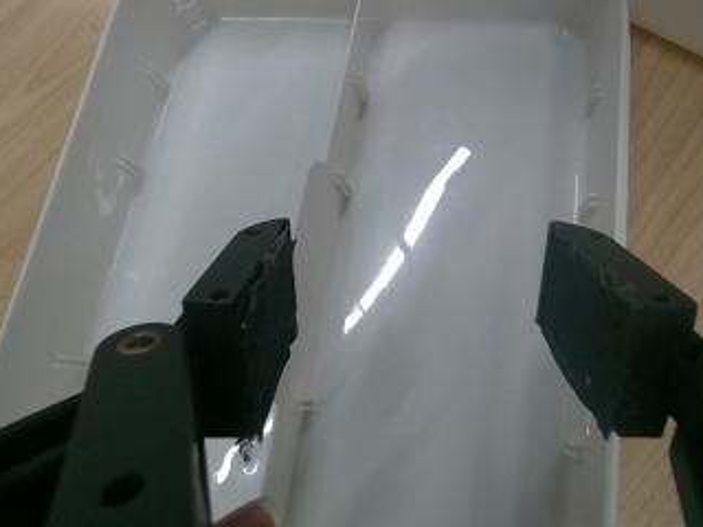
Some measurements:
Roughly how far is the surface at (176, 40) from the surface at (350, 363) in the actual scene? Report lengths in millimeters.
about 149 mm

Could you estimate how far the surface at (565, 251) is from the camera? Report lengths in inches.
about 3.5 in

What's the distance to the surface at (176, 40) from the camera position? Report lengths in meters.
about 0.198 m

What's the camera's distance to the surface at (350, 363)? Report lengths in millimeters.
about 152 mm

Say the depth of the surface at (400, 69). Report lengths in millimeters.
about 177 mm

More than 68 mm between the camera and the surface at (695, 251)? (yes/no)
yes

